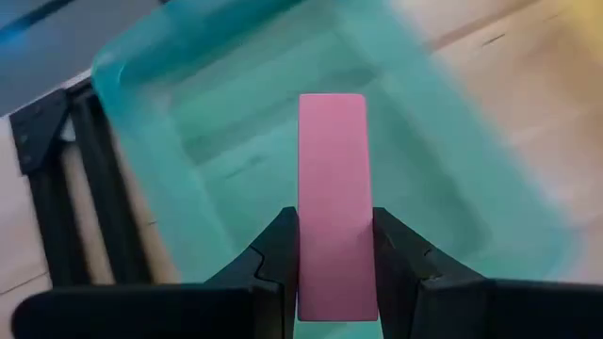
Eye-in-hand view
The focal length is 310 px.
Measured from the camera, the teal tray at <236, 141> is 25.3 cm away.
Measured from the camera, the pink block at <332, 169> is 9.9 cm away.
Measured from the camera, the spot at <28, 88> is 30.6 cm away.
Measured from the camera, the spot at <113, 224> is 25.9 cm away.
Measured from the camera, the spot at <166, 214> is 25.0 cm away.
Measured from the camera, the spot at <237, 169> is 25.0 cm away.
